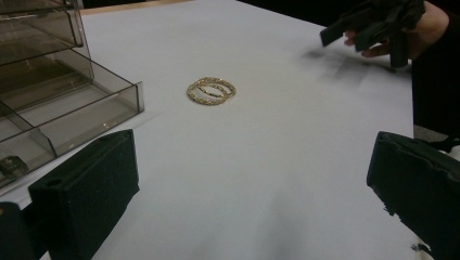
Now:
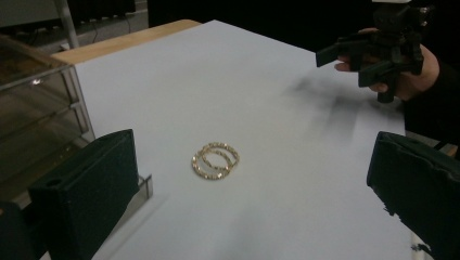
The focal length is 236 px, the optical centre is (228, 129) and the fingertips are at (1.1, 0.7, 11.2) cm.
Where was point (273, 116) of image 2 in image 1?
[274, 65]
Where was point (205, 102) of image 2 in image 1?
[205, 50]
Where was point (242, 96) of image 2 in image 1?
[243, 49]
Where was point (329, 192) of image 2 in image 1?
[329, 124]
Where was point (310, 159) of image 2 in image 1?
[311, 99]
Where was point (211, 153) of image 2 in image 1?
[207, 86]
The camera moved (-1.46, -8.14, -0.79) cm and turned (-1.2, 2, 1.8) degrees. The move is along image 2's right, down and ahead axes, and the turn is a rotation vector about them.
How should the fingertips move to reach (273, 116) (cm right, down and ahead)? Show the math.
In image 1: (274, 65)
Lens distortion: small
Without the rotation = (274, 65) rotated by (1.2, -2, -1.8) degrees = (264, 59)
Parallax in y = 59 - 116 = -57 px
Pixels from centre = 59 - 129 = -70 px
Depth = (focal length × move down - pixels from centre × move ahead) / parallax = (236 × (-8.14) - (-70) × (-0.79)) / (-57) = (-1921.04 - 55.3) / (-57) = -1976.34 / (-57) = 34.7 cm
Right of the camera = (x - centre x) × depth / focal length = (273 - 228) × 34.7 / 236 = 6.6 cm
Down from the camera = (y - centre y) × depth / focal length = (116 - 129) × 34.7 / 236 = -1.9 cm
Offset = (right, down, depth) - fingertips = (6.6, -1.9, 34.7) - (1.1, 0.7, 11.2) = (5.5, -2.6, 23.5) cm
Is that point where the fingertips would close? no
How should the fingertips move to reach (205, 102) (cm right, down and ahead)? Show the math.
In image 1: (205, 50)
Lens distortion: small
Without the rotation = (205, 50) rotated by (1.2, -2, -1.8) degrees = (194, 45)
Parallax in y = 45 - 102 = -57 px
Pixels from centre = 45 - 129 = -84 px
Depth = (focal length × move down - pixels from centre × move ahead) / parallax = (236 × (-8.14) - (-84) × (-0.79)) / (-57) = (-1921.04 - 66.36) / (-57) = -1987.4 / (-57) = 34.9 cm
Right of the camera = (x - centre x) × depth / focal length = (205 - 228) × 34.9 / 236 = -3.4 cm
Down from the camera = (y - centre y) × depth / focal length = (102 - 129) × 34.9 / 236 = -4.0 cm
Offset = (right, down, depth) - fingertips = (-3.4, -4.0, 34.9) - (1.1, 0.7, 11.2) = (-4.5, -4.7, 23.7) cm
Is that point where the fingertips would close? no
